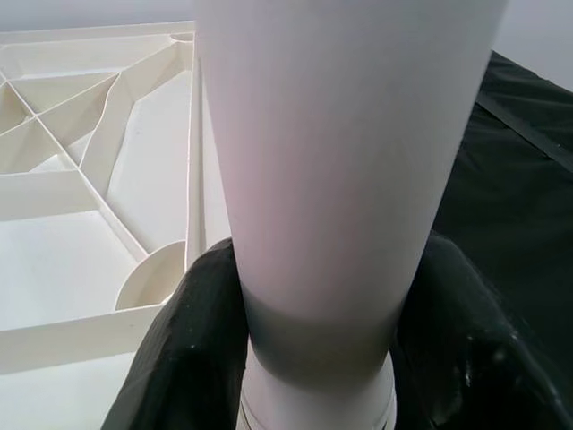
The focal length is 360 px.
Q1. I need to know which of pixel x=216, y=284 and pixel x=254, y=409 is farther from the camera.
A1. pixel x=254, y=409

Q2. How far does the camera sit from pixel x=259, y=288 (mm)? No need to be exact. Digits only.
A2. 63

Q3. What's the length of the vector from pixel x=216, y=284 to pixel x=448, y=257 (mm)? No need to be exact. Digits only.
A3. 44

Q4. Calculate the distance from pixel x=284, y=346 to pixel x=361, y=403. I need it in mm. No need to be exact. Digits only.
A4. 28

